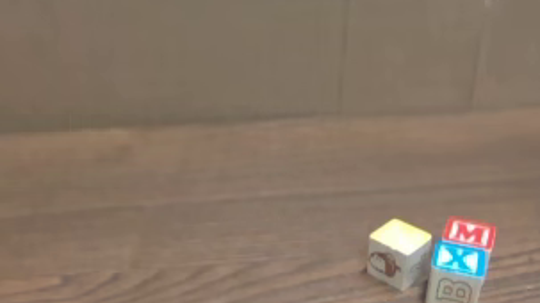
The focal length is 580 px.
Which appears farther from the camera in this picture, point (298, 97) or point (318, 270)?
point (298, 97)

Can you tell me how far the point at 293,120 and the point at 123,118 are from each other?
186mm

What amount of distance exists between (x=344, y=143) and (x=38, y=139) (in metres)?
0.31

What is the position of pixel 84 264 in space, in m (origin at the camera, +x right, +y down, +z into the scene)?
(-0.129, 0.079, 0.394)

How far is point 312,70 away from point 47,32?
0.28m

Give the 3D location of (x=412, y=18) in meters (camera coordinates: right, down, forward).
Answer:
(0.147, -0.136, 0.618)

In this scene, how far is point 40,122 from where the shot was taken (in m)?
0.63

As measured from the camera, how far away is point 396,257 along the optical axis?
366 mm

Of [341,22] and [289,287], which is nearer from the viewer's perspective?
[289,287]

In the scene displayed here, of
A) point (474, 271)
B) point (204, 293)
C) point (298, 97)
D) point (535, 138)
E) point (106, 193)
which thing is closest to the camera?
point (474, 271)

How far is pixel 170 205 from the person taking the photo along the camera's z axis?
0.46 metres

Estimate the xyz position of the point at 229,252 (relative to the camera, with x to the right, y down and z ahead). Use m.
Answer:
(-0.029, 0.072, 0.408)

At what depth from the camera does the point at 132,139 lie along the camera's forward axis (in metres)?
0.58

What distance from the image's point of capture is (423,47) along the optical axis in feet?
2.08

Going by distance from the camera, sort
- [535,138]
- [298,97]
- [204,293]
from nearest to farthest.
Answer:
[204,293] < [535,138] < [298,97]

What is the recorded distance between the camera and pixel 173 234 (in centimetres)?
42.9

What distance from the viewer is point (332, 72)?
0.63 m

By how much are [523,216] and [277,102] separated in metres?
0.29

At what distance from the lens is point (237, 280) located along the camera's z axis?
1.241 ft

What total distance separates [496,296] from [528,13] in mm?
377

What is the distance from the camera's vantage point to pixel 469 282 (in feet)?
1.12

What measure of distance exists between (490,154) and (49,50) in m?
0.45

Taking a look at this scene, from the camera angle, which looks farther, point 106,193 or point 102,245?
point 106,193
